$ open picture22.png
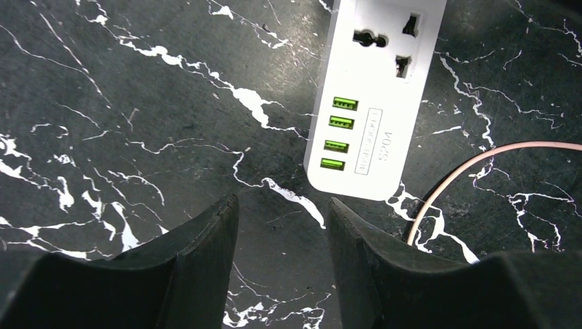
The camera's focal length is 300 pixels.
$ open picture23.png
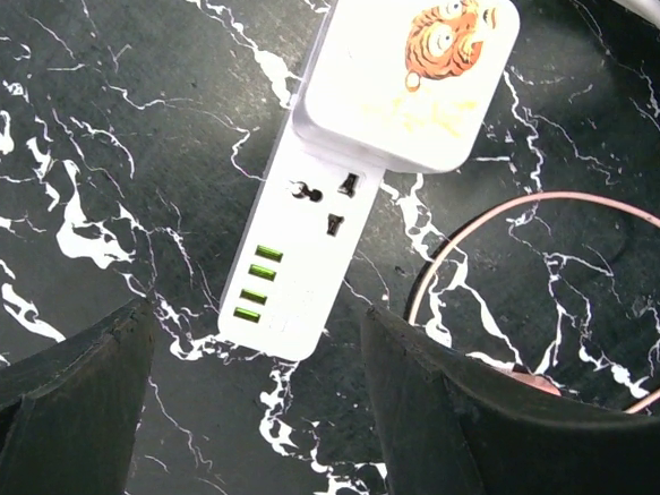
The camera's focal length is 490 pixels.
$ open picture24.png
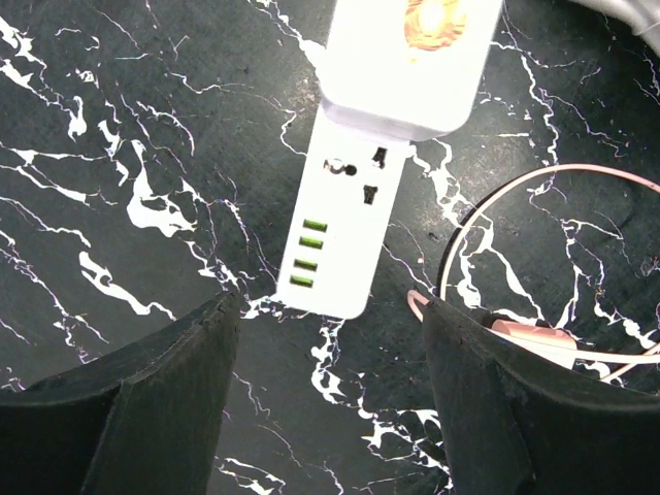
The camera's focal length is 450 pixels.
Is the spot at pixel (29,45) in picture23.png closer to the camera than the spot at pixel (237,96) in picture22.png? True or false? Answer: false
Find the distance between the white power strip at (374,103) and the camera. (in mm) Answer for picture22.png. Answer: 146 mm
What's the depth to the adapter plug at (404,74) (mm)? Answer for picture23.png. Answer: 155 mm
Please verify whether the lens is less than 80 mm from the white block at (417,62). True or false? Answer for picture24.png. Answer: false
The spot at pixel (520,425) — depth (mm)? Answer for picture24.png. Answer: 70 mm
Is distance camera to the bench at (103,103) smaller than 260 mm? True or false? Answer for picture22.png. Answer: true
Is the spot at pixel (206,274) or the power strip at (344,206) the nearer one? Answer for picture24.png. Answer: the power strip at (344,206)
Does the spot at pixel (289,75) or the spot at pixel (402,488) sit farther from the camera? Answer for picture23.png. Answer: the spot at pixel (289,75)
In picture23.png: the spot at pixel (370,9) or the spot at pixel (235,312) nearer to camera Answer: the spot at pixel (370,9)
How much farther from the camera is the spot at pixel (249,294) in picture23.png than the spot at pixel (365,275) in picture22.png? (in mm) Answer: 148 mm
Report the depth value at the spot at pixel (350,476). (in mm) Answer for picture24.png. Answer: 301 mm
